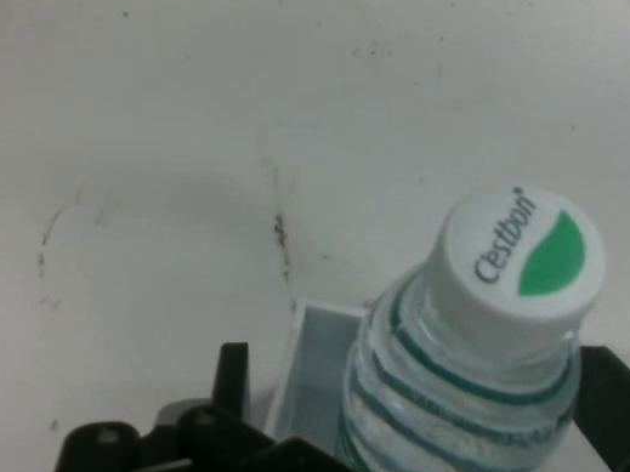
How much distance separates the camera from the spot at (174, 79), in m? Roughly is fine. The camera is 0.43 m from the spot at (174, 79).
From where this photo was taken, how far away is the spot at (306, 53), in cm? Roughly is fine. It's roughly 44 cm from the lens.
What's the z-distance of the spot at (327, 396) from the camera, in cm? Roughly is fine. Close to 31 cm.
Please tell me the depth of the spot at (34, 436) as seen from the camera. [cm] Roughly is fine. Around 31 cm.
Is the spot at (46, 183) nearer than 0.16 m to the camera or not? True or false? false
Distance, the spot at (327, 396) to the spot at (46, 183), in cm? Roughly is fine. They're about 19 cm apart.
